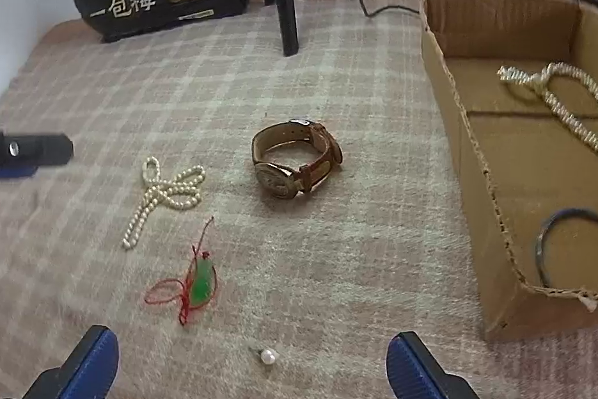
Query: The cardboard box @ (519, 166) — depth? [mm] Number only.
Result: 215
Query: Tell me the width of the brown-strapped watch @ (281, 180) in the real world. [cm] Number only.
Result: 5.9
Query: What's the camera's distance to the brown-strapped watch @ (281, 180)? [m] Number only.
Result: 0.252
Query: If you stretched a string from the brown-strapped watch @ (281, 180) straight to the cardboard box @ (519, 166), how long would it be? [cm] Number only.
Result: 16.4
